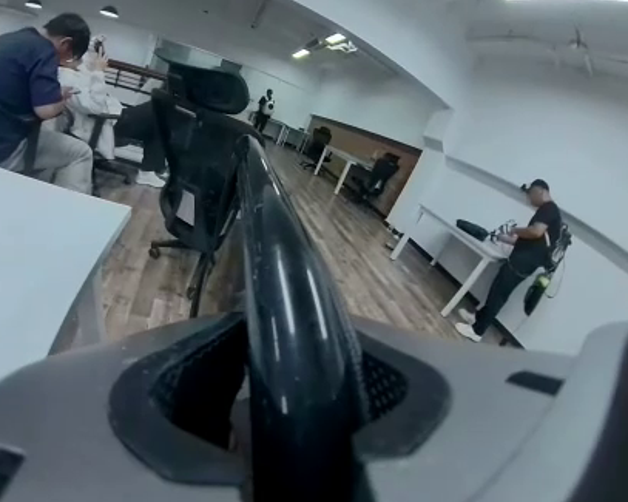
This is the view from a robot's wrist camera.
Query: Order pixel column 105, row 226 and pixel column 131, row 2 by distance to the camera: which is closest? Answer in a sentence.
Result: Out of pixel column 105, row 226 and pixel column 131, row 2, closest to the camera is pixel column 105, row 226.
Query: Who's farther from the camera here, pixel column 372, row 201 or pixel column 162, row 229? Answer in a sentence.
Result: Depth comparison of pixel column 372, row 201 and pixel column 162, row 229: the farther is pixel column 372, row 201.
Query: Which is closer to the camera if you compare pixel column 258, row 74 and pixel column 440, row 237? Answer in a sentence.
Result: The nearer to the camera, of pixel column 258, row 74 and pixel column 440, row 237, is pixel column 440, row 237.
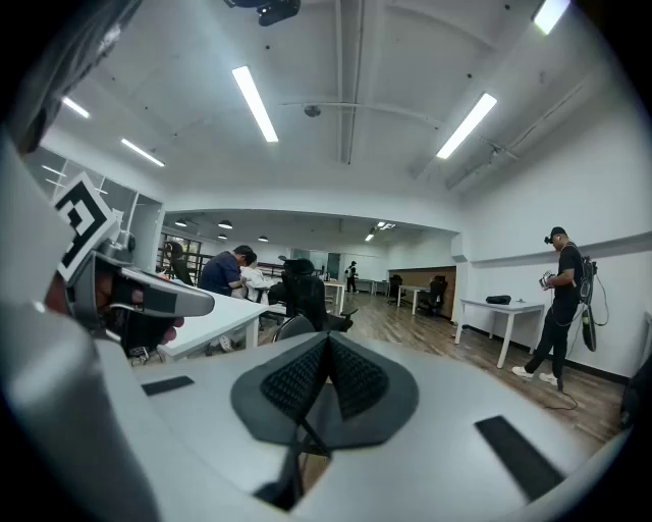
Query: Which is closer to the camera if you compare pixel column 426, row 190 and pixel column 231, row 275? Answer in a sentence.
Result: The nearer to the camera, of pixel column 426, row 190 and pixel column 231, row 275, is pixel column 231, row 275.
